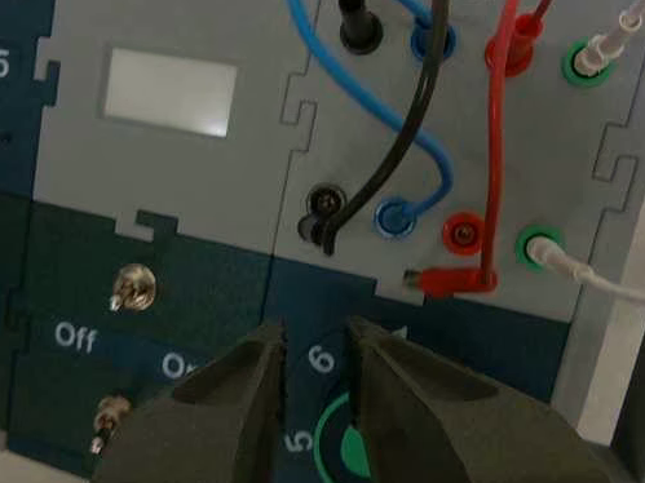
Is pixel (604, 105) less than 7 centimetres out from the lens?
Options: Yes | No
No
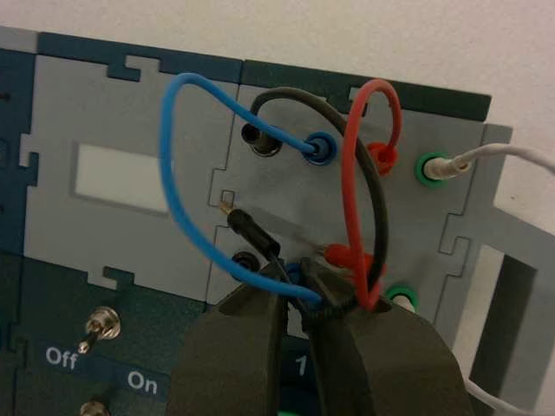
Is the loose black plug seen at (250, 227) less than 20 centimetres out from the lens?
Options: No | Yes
Yes
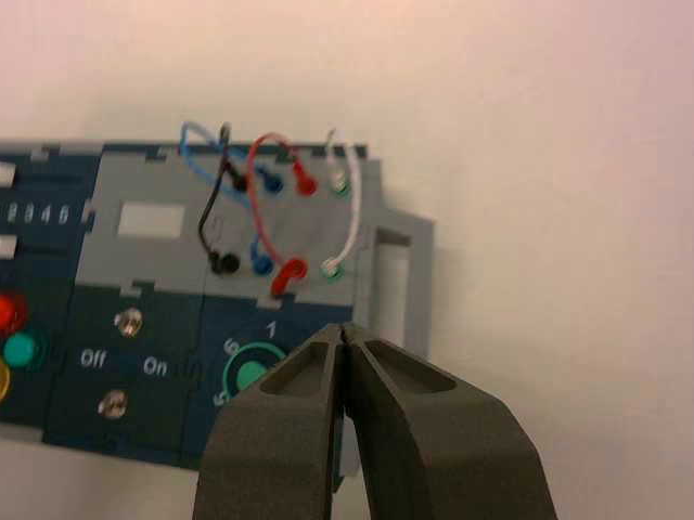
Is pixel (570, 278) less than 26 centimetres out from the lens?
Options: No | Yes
No
